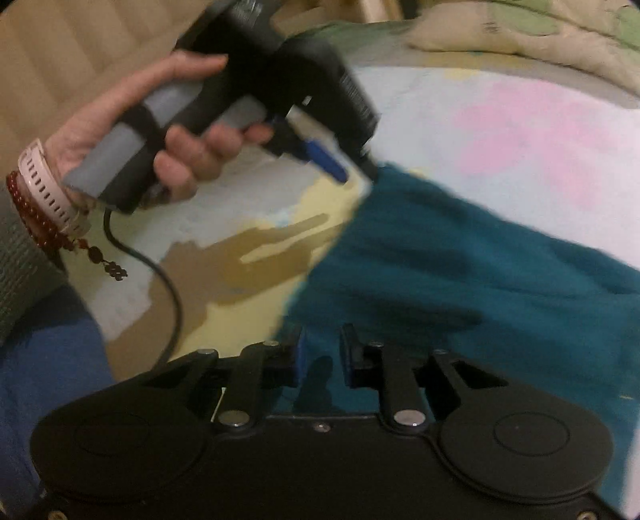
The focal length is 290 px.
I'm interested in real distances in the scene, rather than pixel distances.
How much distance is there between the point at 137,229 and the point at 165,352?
0.762 feet

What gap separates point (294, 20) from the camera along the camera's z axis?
27.65 inches

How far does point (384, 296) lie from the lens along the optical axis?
201 millimetres

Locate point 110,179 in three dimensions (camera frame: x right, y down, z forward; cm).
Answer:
(-10.3, -4.2, 11.8)

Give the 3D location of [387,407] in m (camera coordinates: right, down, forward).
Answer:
(0.015, 0.032, 0.061)

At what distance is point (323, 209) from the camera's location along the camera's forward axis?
28.2cm

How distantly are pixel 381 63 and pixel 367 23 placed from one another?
18.83 inches

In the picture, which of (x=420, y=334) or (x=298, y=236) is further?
(x=298, y=236)

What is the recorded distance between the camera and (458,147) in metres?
0.276

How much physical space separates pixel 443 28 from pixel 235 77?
0.526 m

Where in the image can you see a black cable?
(177, 311)

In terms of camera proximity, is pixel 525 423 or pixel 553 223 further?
pixel 553 223

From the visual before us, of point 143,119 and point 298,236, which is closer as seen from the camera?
point 143,119

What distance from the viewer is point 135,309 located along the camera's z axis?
0.290 meters

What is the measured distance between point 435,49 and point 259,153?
424mm

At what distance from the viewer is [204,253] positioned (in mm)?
300

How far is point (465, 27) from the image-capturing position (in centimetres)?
38.0

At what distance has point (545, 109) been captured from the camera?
0.876ft
